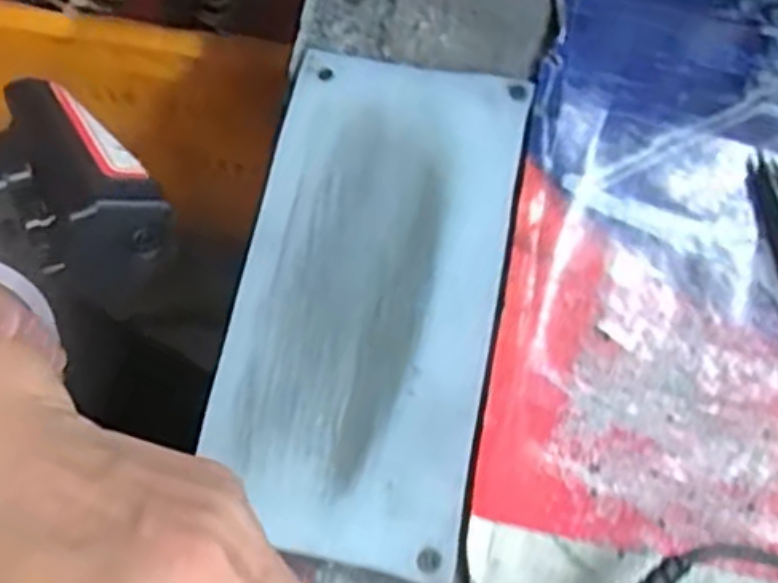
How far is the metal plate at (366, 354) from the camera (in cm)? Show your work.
Edges: (399, 66), (320, 564)
Real size ≈ 18.6 cm
Size in pixels = √((399 − 320)² + (564 − 66)²) = 504 px
Focal length ≈ 930 px
Distance = focal length × real size / size in pixels = 930 × 18.6 / 504 = 34.3 cm
